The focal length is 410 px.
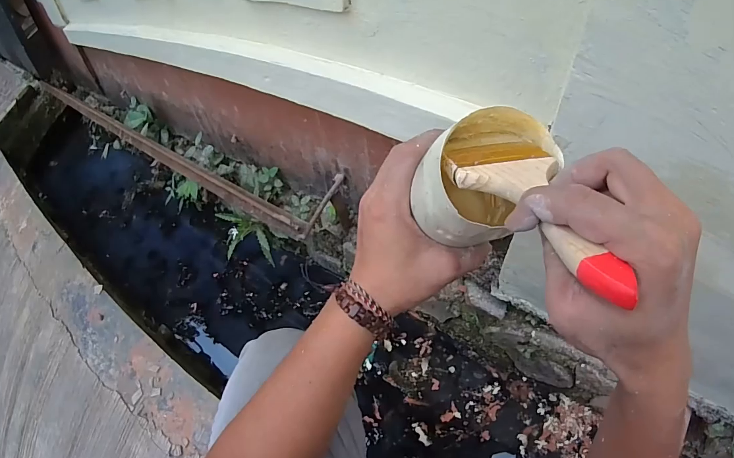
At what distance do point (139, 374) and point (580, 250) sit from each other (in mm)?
842

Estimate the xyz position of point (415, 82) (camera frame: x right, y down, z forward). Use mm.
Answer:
(60, -196, 512)

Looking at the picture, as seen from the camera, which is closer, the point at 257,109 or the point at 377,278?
the point at 377,278

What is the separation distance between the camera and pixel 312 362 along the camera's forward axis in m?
0.277

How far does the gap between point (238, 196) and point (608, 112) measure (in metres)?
0.714

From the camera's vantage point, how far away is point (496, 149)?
245mm

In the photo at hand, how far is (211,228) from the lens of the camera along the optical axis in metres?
1.269

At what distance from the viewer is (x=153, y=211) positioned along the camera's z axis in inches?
52.89

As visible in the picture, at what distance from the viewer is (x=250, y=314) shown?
3.527 feet

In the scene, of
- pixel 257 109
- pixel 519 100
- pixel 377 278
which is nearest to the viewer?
pixel 377 278

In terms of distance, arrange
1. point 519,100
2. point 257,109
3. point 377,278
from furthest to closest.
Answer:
point 257,109, point 519,100, point 377,278

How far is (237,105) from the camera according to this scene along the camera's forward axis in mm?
831

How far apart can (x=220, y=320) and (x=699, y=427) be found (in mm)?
1313

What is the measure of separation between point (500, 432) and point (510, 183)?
32.66 inches

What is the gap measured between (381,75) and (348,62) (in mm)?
63

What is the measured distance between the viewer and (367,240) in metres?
0.284

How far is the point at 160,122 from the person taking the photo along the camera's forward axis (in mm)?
1230

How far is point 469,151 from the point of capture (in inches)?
9.75

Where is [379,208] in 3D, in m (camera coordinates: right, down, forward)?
(0.008, -0.014, 0.275)

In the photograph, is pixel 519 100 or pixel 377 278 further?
pixel 519 100

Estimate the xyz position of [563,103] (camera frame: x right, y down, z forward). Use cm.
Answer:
(19.8, -13.5, 37.1)

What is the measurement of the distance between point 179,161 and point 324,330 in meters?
0.824
